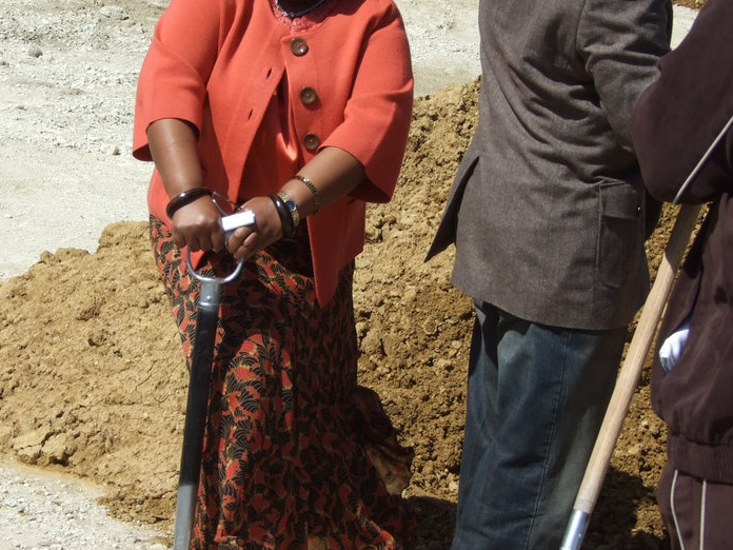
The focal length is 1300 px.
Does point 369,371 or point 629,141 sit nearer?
point 629,141

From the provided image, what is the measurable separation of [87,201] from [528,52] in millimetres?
4784

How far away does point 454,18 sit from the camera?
49.5 feet

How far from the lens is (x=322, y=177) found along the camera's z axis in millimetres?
2800

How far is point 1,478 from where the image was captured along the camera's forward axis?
13.2ft

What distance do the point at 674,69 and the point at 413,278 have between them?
8.70 feet

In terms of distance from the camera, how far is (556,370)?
270 cm

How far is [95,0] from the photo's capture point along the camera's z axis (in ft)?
43.2

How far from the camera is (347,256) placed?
3.10 meters

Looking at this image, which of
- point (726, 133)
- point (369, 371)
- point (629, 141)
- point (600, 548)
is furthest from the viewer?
point (369, 371)

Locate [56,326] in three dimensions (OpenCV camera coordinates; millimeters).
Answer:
(-1139, 187, 4718)

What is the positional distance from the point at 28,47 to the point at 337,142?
924 cm

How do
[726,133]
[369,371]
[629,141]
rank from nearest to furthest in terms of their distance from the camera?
[726,133], [629,141], [369,371]

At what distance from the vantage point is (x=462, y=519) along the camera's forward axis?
9.60ft

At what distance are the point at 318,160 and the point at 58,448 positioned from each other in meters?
1.79

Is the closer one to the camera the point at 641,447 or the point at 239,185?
the point at 239,185

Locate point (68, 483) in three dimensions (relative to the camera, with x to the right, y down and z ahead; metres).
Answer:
(-0.94, 0.66, 4.06)

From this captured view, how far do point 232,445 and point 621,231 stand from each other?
3.13 ft

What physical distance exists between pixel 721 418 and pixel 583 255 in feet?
2.58

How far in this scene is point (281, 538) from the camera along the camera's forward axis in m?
3.00

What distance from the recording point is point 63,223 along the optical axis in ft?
21.4

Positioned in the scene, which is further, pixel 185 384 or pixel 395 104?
pixel 185 384

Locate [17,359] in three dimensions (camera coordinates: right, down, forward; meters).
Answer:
(-1.25, 0.30, 4.60)
